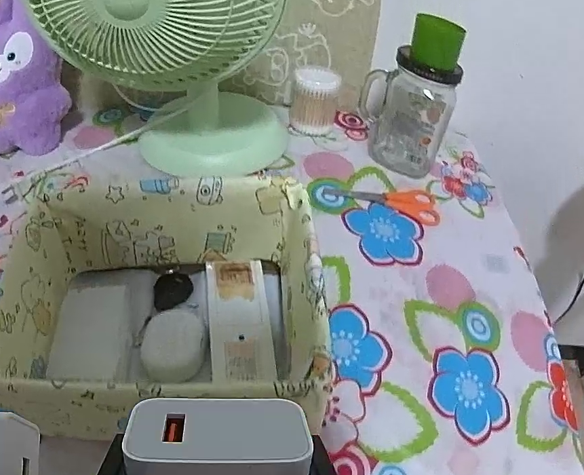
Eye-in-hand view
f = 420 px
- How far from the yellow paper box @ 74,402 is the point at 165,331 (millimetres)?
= 104
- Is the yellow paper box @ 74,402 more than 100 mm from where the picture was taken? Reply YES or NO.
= YES.
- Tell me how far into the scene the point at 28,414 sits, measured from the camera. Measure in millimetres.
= 192
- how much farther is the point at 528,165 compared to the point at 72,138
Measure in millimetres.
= 160
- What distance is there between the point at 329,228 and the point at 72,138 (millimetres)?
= 346
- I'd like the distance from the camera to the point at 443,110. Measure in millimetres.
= 413
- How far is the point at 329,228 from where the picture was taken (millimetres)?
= 403
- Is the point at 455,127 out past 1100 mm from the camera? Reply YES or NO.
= NO.
